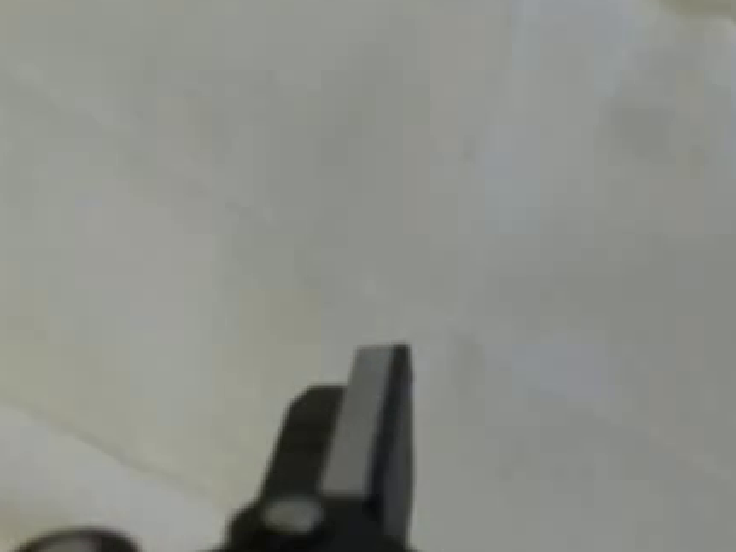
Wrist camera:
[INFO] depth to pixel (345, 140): 24 centimetres.
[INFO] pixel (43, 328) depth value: 26 centimetres.
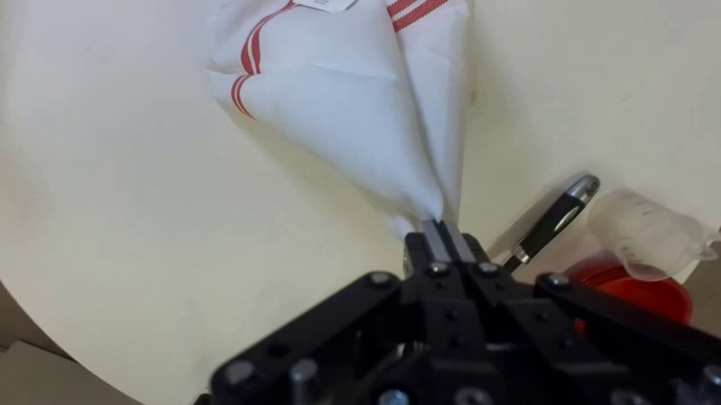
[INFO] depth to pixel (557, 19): 41 centimetres.
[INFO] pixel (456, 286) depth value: 12 centimetres.
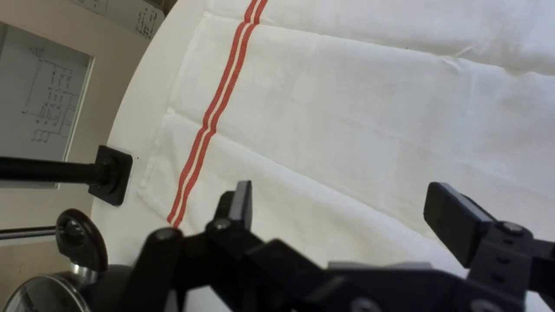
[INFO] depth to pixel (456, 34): 26 centimetres.
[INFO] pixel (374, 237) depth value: 28 centimetres.
